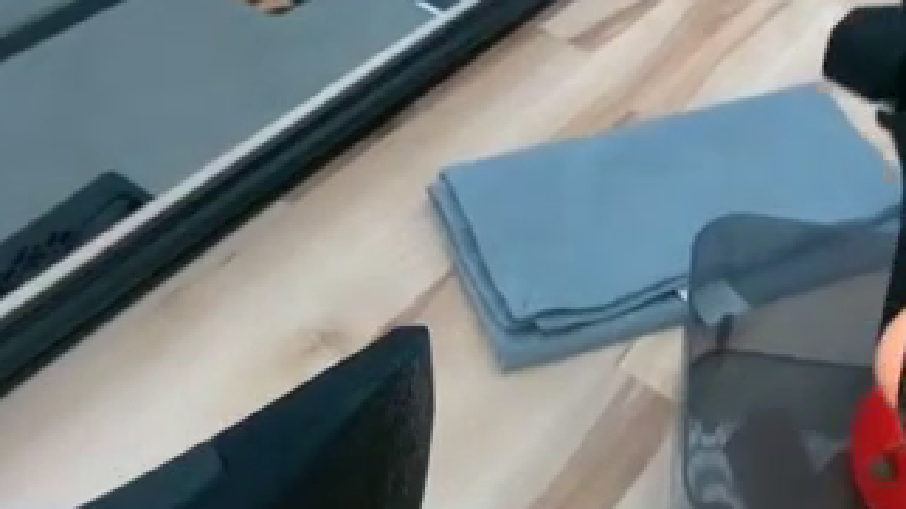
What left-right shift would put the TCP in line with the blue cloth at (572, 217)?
left 1.4 centimeters
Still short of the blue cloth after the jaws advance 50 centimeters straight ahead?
no
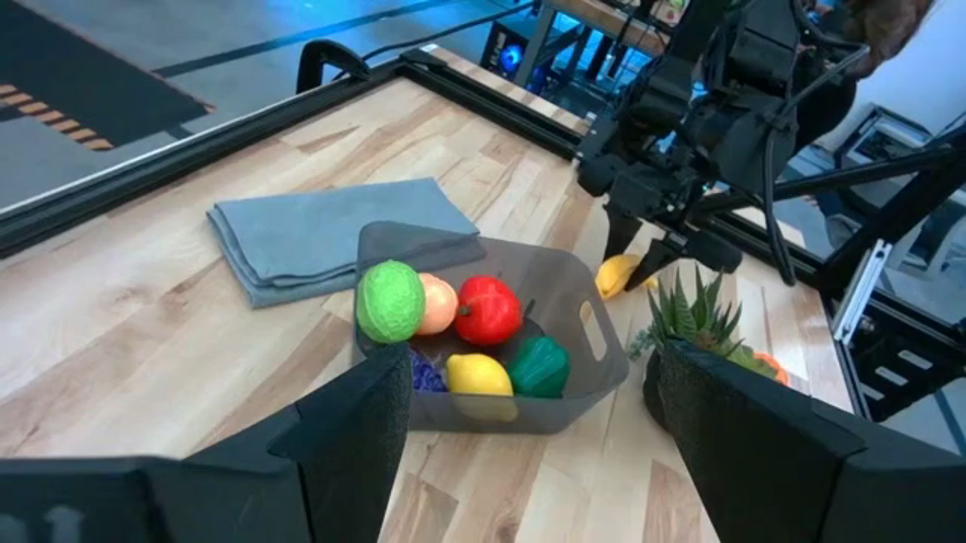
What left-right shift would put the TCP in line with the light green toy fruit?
left 7.6 centimeters
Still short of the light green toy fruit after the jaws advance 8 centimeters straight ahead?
yes
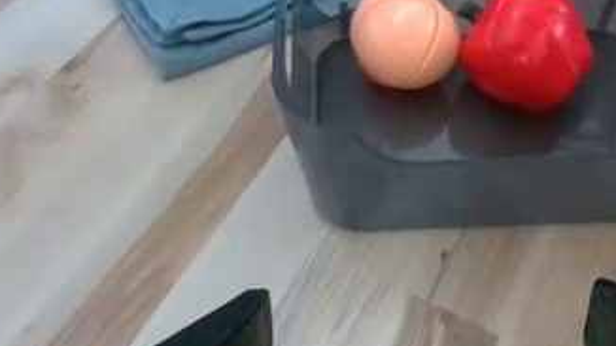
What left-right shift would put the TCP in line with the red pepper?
right 6.0 centimeters
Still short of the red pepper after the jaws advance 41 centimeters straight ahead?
no
